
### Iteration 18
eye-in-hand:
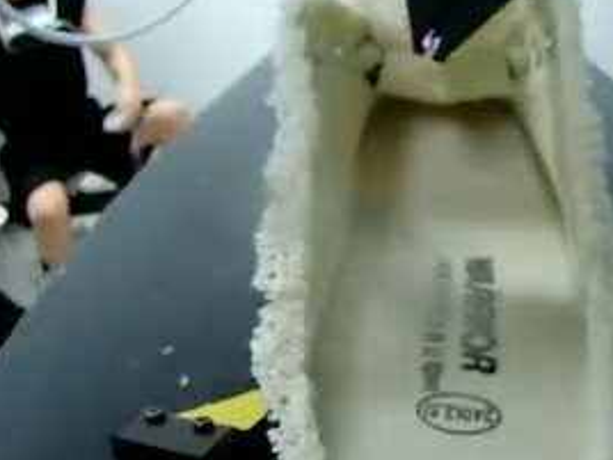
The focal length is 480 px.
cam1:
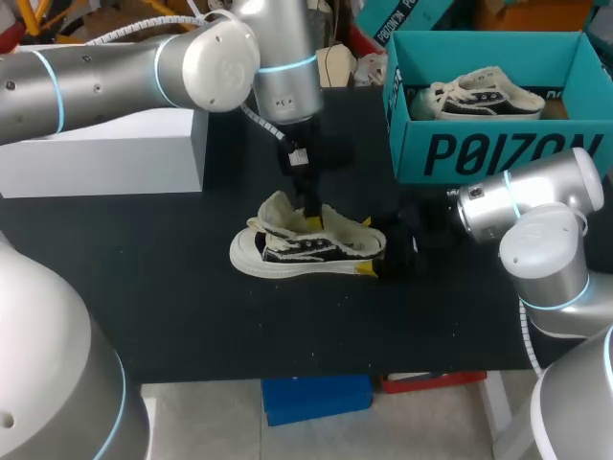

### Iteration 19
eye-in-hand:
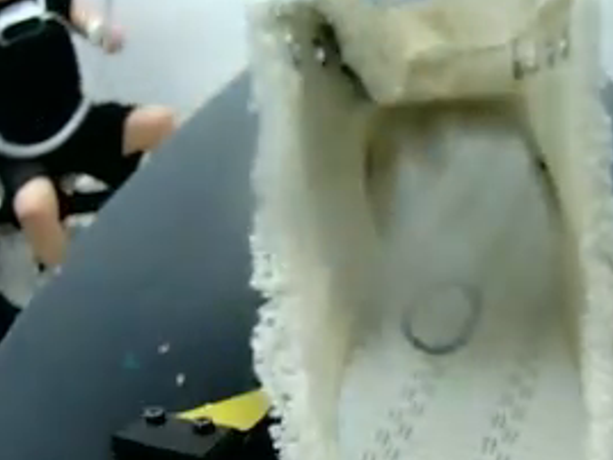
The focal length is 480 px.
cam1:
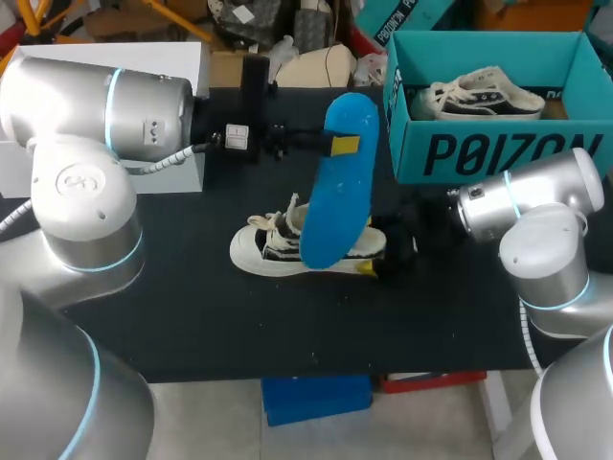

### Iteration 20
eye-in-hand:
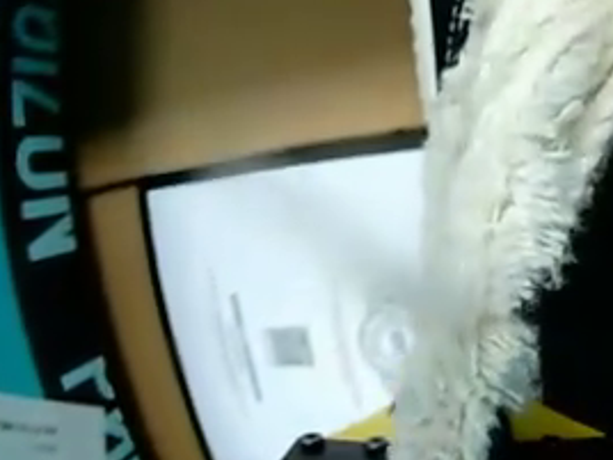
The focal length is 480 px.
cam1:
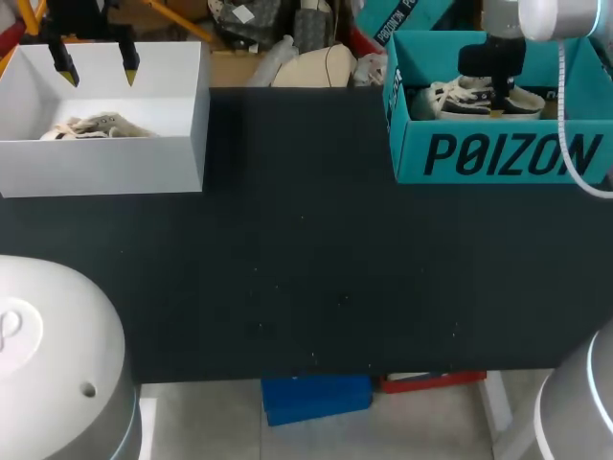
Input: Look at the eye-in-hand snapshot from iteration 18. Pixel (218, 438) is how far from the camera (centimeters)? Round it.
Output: 8 centimetres
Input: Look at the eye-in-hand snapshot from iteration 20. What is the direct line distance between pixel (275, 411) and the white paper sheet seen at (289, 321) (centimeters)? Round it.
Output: 4 centimetres
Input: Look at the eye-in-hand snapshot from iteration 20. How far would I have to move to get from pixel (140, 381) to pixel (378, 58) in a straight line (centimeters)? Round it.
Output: 15 centimetres
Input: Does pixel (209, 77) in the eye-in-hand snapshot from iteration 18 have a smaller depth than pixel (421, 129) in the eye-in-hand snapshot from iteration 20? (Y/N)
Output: N
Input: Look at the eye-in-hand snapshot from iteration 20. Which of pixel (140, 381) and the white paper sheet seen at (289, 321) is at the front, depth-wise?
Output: The white paper sheet seen at (289, 321)
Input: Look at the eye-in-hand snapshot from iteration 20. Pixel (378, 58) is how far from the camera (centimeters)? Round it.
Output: 13 centimetres
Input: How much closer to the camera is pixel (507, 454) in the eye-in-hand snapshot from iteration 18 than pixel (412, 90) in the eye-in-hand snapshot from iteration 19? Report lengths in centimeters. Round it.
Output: 8 centimetres
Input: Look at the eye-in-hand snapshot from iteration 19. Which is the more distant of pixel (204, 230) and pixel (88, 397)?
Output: Pixel (204, 230)
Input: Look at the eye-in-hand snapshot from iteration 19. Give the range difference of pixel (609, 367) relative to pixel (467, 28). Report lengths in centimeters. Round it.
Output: -8 centimetres
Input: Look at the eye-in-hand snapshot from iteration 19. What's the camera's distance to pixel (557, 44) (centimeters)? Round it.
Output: 10 centimetres
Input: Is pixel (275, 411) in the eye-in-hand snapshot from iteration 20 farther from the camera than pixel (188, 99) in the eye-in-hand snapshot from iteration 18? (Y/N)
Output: N
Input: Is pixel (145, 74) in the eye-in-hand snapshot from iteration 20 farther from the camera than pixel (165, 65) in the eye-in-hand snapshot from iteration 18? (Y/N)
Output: N
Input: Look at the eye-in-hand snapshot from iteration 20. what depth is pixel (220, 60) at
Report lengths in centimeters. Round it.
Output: 15 centimetres
